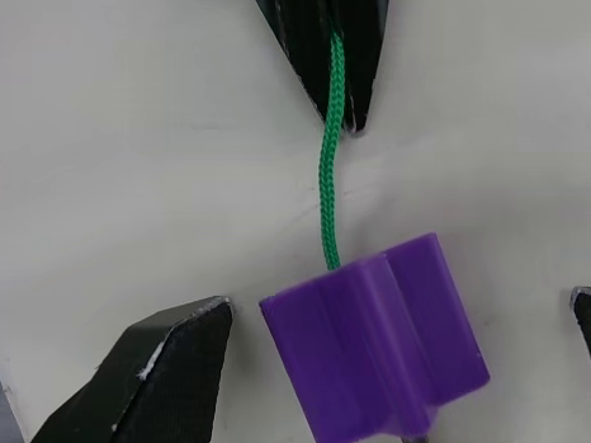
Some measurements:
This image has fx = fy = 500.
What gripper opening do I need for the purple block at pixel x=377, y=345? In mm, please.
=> Roughly 32 millimeters.
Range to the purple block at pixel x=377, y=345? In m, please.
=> Depth: 0.082 meters.
